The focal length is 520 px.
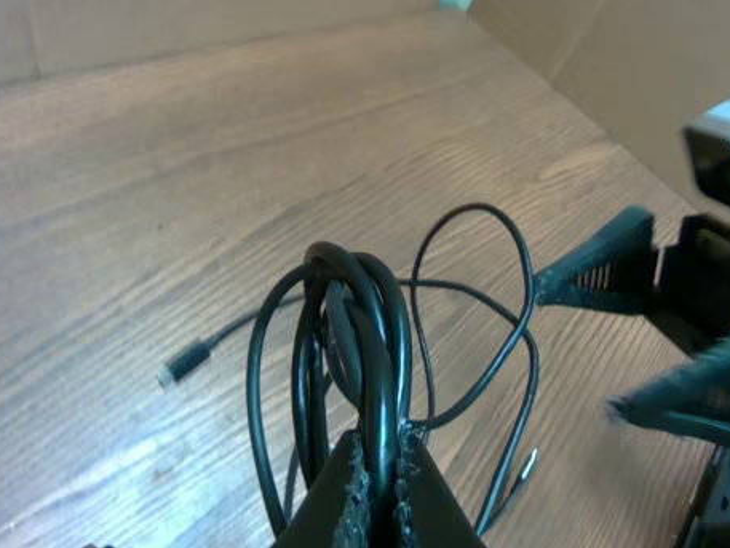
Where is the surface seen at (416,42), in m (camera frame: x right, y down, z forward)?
(0.084, -0.375, 0.836)

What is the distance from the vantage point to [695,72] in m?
0.748

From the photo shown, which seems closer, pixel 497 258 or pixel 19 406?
pixel 19 406

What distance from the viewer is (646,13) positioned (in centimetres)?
76.1

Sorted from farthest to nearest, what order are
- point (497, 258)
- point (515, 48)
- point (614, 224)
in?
point (515, 48) → point (497, 258) → point (614, 224)

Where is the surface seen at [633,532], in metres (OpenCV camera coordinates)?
(0.244, 0.235, 0.456)

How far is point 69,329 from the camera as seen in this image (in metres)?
0.404

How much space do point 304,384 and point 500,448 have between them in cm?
36.0

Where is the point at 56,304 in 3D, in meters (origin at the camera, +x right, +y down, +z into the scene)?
(-0.239, 0.024, 0.413)

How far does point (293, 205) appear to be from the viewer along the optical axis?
54.9 centimetres

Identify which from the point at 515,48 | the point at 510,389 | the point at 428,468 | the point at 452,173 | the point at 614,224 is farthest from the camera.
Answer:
the point at 515,48

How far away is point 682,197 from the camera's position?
834 mm

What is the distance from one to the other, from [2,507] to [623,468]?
19.92 inches

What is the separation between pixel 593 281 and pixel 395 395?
233 mm

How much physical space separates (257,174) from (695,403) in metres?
0.462

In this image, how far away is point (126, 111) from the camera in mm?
551

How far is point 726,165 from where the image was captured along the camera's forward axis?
0.717 ft

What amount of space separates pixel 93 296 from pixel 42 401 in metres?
0.090

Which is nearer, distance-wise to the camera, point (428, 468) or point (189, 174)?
point (428, 468)

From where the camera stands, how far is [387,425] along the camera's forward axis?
92mm

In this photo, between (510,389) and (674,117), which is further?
(674,117)

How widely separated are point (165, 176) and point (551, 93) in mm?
679

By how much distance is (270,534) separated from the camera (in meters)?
0.367
